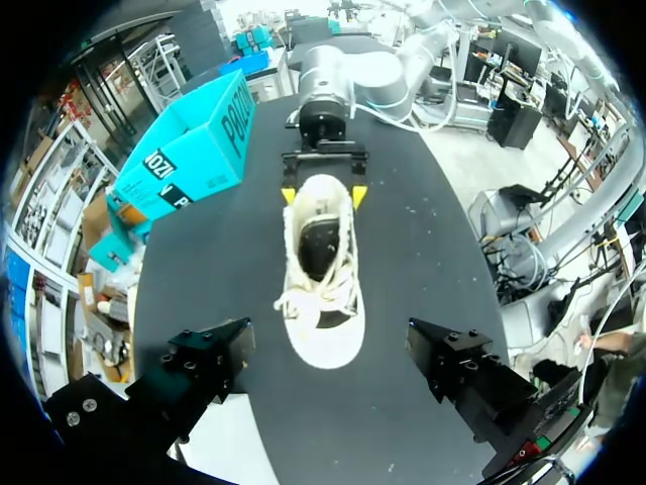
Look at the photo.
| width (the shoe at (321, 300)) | 8 cm |
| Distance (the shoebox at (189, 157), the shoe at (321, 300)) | 34 cm |
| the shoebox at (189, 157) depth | 30 cm |
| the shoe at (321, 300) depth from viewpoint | 20 cm |
